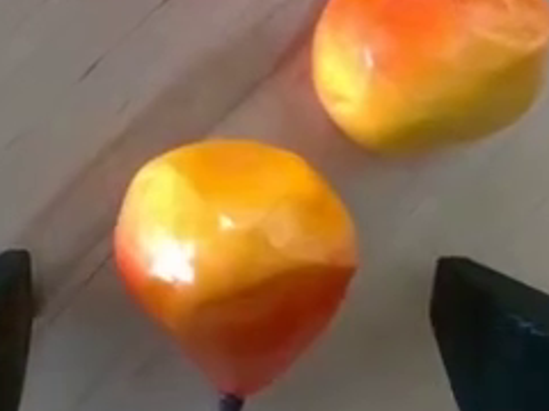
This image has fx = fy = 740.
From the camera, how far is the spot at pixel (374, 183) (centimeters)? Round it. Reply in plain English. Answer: The spot at pixel (374, 183) sits 12 cm from the camera.
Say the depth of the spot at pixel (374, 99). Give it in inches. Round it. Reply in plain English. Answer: The depth of the spot at pixel (374, 99) is 4 in.
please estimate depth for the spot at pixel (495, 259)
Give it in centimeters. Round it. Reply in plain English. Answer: In this image, the depth of the spot at pixel (495, 259) is roughly 12 cm.
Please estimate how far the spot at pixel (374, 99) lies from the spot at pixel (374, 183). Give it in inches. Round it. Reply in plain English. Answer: From the spot at pixel (374, 99) to the spot at pixel (374, 183) it is 1 in.
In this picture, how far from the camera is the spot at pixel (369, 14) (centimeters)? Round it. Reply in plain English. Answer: The range from the camera to the spot at pixel (369, 14) is 10 cm.
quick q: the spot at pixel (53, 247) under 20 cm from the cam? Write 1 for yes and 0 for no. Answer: 1
